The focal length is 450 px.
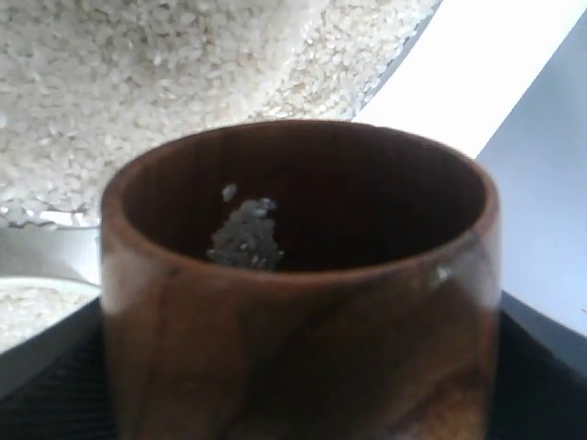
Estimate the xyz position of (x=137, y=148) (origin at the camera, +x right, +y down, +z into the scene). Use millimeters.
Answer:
(-50, -17, 145)

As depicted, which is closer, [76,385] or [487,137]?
[76,385]

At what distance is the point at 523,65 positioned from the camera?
1.148 ft

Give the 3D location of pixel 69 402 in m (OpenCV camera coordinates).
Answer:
(-0.038, 0.034, 0.077)

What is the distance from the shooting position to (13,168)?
0.409 ft

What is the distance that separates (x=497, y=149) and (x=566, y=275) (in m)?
0.17

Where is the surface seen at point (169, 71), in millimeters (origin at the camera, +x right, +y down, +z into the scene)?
(-37, -39, 137)

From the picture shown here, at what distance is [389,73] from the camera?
0.20 meters

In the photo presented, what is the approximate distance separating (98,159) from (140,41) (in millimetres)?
38

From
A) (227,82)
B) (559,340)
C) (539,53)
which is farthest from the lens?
(539,53)

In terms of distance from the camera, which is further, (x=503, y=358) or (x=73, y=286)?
(x=73, y=286)

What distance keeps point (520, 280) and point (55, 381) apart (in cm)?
59.8

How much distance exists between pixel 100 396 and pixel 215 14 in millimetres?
103

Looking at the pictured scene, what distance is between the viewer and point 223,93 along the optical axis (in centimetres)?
15.3

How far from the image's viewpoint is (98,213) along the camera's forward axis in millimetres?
148

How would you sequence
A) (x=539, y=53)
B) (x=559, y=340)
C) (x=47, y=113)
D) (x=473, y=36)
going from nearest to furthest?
(x=559, y=340) < (x=47, y=113) < (x=473, y=36) < (x=539, y=53)

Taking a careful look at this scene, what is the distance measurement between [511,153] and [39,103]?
57.1cm

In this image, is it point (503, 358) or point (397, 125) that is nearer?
point (503, 358)

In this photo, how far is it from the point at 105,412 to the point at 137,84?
8.9cm

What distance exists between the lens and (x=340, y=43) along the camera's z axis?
0.584ft

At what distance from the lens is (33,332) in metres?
0.15

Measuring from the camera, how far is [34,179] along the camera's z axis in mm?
130

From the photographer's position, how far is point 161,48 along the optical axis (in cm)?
13.1
